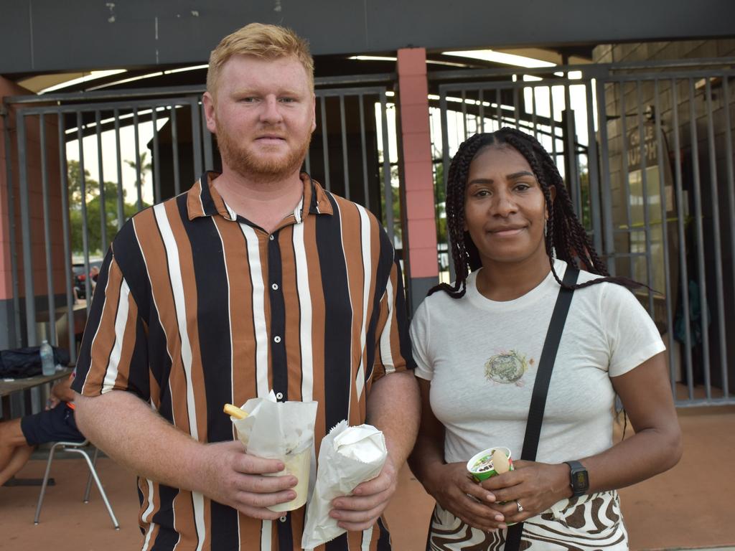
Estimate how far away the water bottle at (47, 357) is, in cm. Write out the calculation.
Opposite edges: (45, 339), (49, 375)
Actual span ~ 25.5 cm
Span in the image = sqrt((49 - 45)**2 + (375 - 339)**2) = 36 px
Focal length ~ 750 px
Depth = focal length * actual span / span in the image = 750 * 25.5 / 36 = 531.2 cm
